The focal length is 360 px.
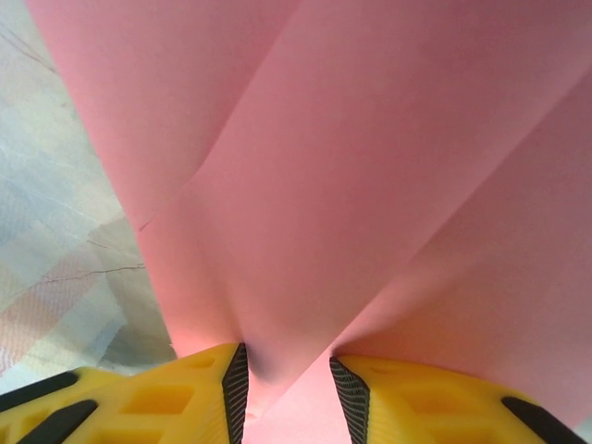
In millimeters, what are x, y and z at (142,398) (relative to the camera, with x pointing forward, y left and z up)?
(68, 28, -33)

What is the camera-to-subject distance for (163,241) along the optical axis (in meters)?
0.075

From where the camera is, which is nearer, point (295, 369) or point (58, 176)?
point (58, 176)

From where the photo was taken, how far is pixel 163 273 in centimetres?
8.2

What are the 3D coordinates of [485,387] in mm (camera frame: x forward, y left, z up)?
(66, -35, -30)

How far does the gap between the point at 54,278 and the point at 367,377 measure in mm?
89

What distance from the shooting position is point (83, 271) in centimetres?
9.1

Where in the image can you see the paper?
(351, 166)

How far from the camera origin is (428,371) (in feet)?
0.236

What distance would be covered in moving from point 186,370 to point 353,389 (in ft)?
0.114

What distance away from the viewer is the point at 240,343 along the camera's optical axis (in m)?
0.087

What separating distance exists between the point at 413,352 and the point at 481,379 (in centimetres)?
1.3

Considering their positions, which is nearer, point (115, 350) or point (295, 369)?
point (295, 369)

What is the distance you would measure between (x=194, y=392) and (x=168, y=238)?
3.0 cm

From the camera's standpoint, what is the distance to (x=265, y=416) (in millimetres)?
119

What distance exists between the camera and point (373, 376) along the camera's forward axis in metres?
0.071

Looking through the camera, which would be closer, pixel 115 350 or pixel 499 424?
pixel 499 424

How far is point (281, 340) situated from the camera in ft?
0.274
